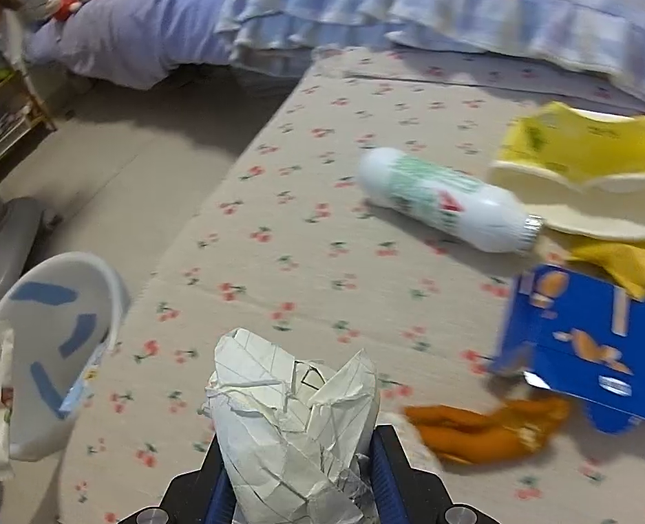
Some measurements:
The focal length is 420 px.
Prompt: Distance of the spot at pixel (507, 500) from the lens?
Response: 153 mm

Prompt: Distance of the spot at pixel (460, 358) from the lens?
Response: 201 mm

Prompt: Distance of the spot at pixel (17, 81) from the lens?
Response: 1248 mm

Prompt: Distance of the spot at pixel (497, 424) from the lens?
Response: 163 mm

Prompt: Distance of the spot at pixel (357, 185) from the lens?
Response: 289 mm

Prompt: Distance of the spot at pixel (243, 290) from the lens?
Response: 256 mm

